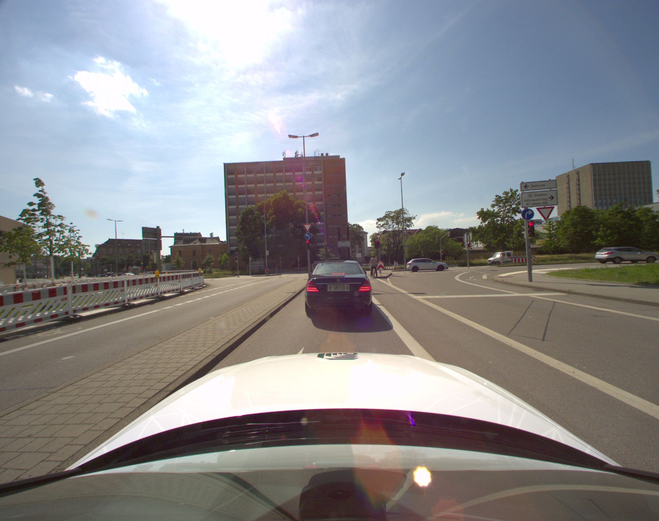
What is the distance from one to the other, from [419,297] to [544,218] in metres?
8.78

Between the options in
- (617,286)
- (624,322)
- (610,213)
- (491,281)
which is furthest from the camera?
(610,213)

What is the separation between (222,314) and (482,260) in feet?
180

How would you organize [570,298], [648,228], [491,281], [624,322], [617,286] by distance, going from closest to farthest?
[624,322]
[570,298]
[617,286]
[491,281]
[648,228]

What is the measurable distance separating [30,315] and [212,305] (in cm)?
694

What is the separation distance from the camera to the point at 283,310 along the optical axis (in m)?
7.54

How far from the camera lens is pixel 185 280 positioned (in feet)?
49.2

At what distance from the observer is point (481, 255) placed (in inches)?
2455

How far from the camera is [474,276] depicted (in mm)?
18384

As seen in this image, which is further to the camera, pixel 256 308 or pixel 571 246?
pixel 571 246

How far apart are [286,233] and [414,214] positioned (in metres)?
40.4

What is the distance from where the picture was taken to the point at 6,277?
2509 centimetres

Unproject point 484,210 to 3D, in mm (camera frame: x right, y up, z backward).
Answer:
(32049, 10191, -52421)

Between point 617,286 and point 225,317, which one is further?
point 617,286

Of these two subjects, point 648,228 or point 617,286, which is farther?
point 648,228

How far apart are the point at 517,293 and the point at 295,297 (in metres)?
9.14

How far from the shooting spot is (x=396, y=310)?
7.38 meters

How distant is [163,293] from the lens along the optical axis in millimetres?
12385

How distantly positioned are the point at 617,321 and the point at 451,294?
506 centimetres

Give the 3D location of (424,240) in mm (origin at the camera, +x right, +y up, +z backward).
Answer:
(17961, 3641, -48835)

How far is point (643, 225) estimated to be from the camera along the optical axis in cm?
5684

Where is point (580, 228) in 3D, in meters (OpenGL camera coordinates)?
(51.69, 6.30, -51.82)

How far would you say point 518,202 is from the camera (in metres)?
12.9
